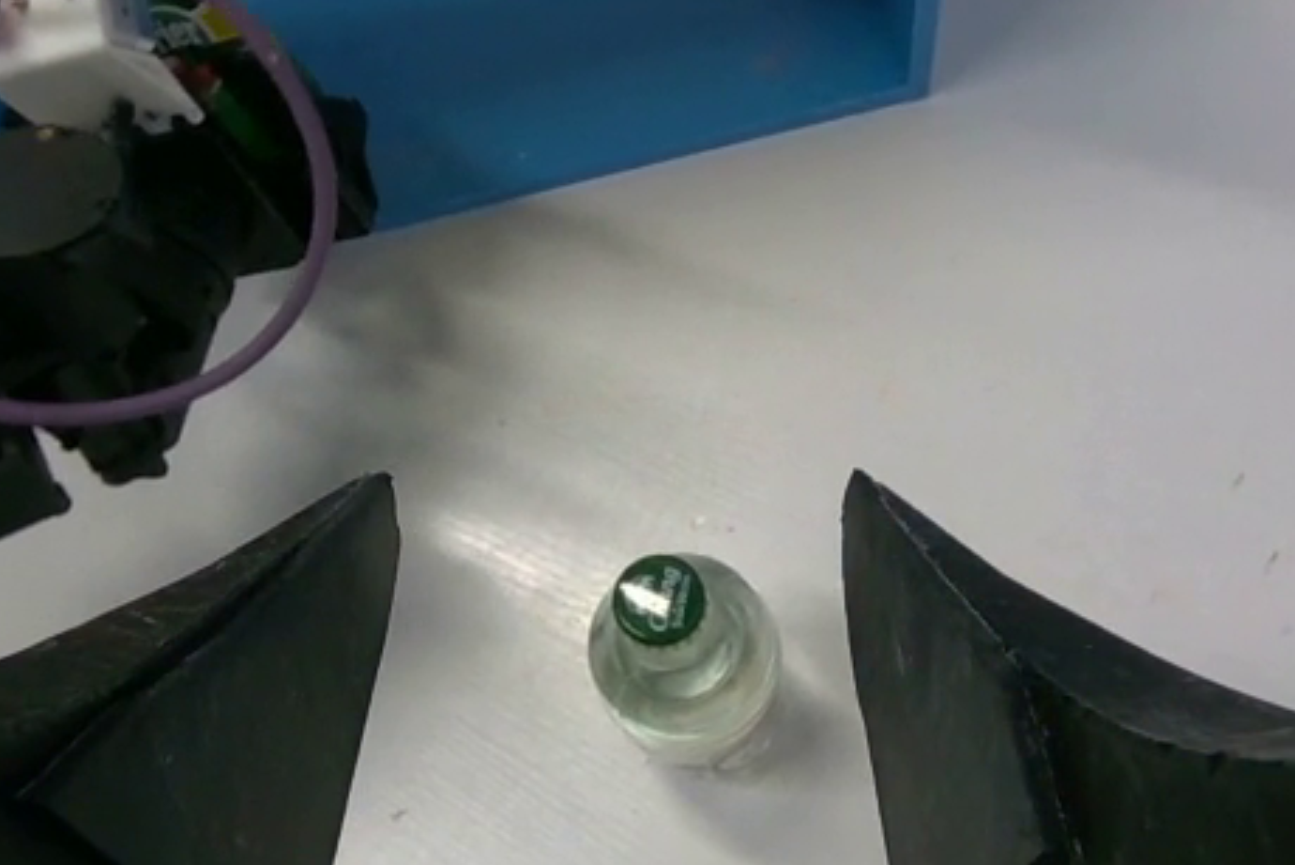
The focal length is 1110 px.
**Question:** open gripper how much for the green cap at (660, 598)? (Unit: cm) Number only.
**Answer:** 2.7

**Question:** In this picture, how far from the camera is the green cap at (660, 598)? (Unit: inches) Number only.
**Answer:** 12.4

